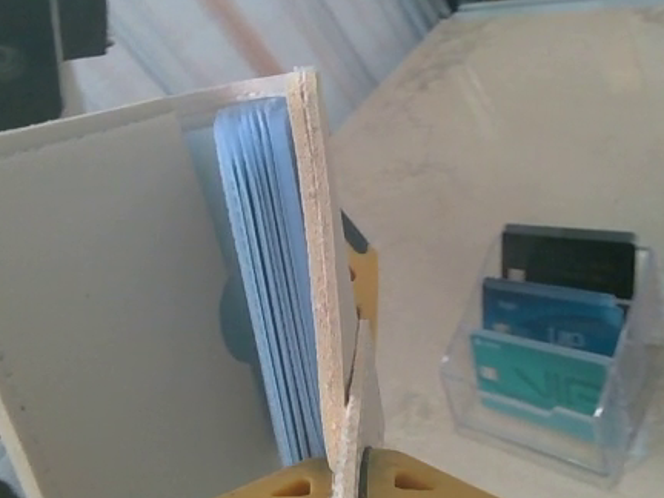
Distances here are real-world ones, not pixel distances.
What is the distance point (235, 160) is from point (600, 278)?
30.2cm

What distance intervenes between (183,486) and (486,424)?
304mm

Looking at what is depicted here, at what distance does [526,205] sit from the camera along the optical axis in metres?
0.50

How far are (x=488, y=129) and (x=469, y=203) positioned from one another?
10.4cm

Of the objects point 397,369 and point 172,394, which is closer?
point 172,394

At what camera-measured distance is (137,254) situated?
0.11 m

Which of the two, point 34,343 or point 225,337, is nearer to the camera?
point 34,343

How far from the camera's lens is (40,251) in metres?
0.10

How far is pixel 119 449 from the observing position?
4.29 inches

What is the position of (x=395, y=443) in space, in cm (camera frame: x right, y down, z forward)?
(4.4, 13.5, 41.5)

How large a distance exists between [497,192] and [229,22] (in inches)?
16.50

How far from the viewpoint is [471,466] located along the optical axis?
37.0 cm

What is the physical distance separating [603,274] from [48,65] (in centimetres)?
30.0

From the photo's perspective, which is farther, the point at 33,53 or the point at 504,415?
the point at 504,415

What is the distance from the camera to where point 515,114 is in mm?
593

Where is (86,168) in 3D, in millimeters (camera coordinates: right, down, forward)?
(-41, -13, 103)

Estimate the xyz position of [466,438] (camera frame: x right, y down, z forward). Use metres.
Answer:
(0.087, 0.123, 0.385)

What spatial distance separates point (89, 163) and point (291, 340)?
4.5cm

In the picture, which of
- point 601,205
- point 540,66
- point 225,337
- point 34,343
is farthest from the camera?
point 540,66

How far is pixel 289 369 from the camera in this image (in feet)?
0.32

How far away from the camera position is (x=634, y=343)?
32.2 cm

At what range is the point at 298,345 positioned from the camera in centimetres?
9.6

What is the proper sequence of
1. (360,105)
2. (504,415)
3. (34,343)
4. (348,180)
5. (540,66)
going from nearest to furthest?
1. (34,343)
2. (504,415)
3. (540,66)
4. (348,180)
5. (360,105)
